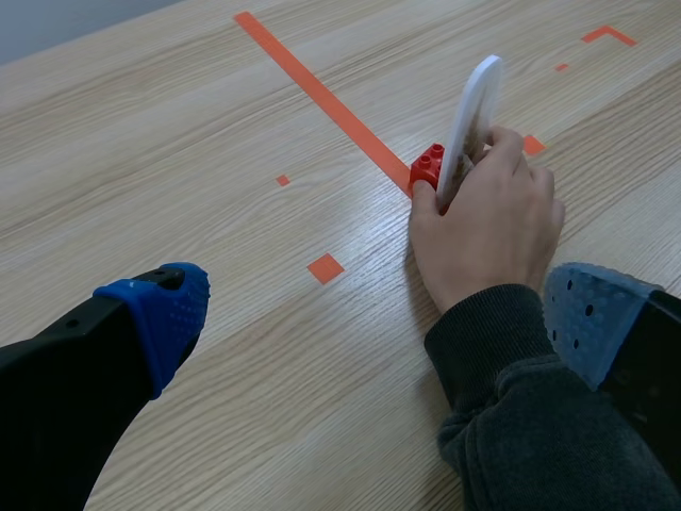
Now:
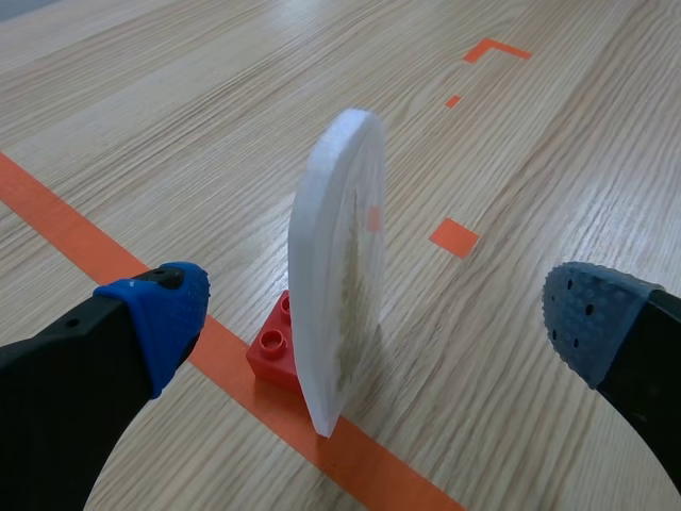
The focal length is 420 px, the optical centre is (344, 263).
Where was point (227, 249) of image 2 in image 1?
[403, 123]
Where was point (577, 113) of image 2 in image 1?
[648, 90]
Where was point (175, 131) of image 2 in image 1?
[381, 55]
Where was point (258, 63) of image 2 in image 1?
[437, 19]
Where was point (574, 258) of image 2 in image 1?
[598, 171]
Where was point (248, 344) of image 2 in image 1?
[408, 167]
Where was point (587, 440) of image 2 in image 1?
[564, 245]
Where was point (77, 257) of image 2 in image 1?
[327, 111]
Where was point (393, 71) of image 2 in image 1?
[526, 40]
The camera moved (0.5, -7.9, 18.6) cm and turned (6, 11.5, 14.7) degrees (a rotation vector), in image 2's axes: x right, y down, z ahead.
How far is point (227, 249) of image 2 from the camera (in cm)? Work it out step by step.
Same point in image 1: (403, 123)
Lens distortion: small
With the camera's turn undone = (403, 123) rotated by (-6, -11.5, -14.7) degrees = (288, 171)
Parallax in y = 171 − 249 = -78 px
Pixels from centre = 171 − 263 = -92 px
Depth = (focal length × move down − pixels from centre × move ahead) / parallax = (420 × (-7.9) − (-92) × 18.6) / (-78) = (-3318 − (-1711.2)) / (-78) = -1606.8 / (-78) = 20.6 cm
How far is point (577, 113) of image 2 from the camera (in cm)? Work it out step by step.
Same point in image 1: (648, 90)
Lens distortion: small
With the camera's turn undone = (648, 90) rotated by (-6, -11.5, -14.7) degrees = (487, 103)
Parallax in x = 487 − 577 = -90 px
Pixels from centre = 487 − 344 = 143 px
Depth = (focal length × move right − pixels from centre × move ahead) / parallax = (420 × 0.5 − 143 × 18.6) / (-90) = (210 − 2659.8) / (-90) = -2449.8 / (-90) = 27.2 cm
